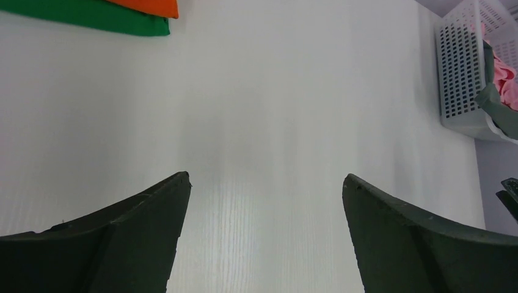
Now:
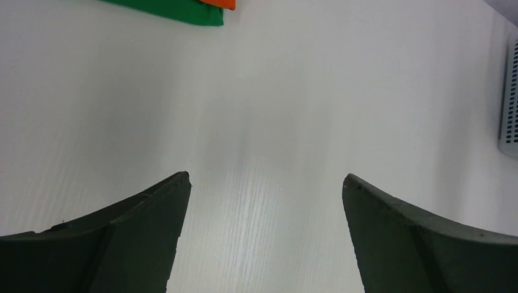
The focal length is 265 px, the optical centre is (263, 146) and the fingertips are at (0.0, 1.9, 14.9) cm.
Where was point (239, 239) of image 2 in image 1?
[212, 238]
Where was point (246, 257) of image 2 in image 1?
[222, 254]
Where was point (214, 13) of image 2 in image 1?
[159, 23]
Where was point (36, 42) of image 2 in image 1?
out of view
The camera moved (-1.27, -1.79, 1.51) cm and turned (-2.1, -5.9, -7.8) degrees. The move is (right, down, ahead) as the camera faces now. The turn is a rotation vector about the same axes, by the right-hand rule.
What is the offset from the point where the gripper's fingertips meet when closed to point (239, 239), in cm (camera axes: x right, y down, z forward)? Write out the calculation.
Same point in image 1: (212, 238)
Lens distortion: small
Without the rotation = (212, 238) rotated by (2.1, 5.9, 7.8) degrees = (229, 220)
Shift in y = 220 - 239 = -19 px
Pixels from centre = 220 - 146 = 74 px
Depth = (focal length * move down - pixels from centre * move ahead) / shift = (265 * (-1.79) - 74 * 1.51) / (-19) = (-474.35 - 111.74) / (-19) = -586.09 / (-19) = 30.8 cm
Right of the camera = (x - centre x) * depth / focal length = (239 - 263) * 30.8 / 265 = -2.8 cm
Down from the camera = (y - centre y) * depth / focal length = (239 - 146) * 30.8 / 265 = 10.8 cm
Offset = (right, down, depth) - fingertips = (-2.8, 10.8, 30.8) - (0.0, 1.9, 14.9) = (-2.8, 8.9, 15.9) cm
Would the fingertips close on that exact spot? no
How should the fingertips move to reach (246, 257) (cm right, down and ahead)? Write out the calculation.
Same point in image 1: (222, 254)
Lens distortion: small
Without the rotation = (222, 254) rotated by (2.1, 5.9, 7.8) degrees = (237, 237)
Shift in y = 237 - 257 = -20 px
Pixels from centre = 237 - 146 = 91 px
Depth = (focal length * move down - pixels from centre * move ahead) / shift = (265 * (-1.79) - 91 * 1.51) / (-20) = (-474.35 - 137.41) / (-20) = -611.76 / (-20) = 30.6 cm
Right of the camera: about -2.0 cm
Down from the camera: about 13.0 cm
Offset = (right, down, depth) - fingertips = (-2.0, 13.0, 30.6) - (0.0, 1.9, 14.9) = (-2.0, 11.1, 15.7) cm
Would the fingertips close on that exact spot? no
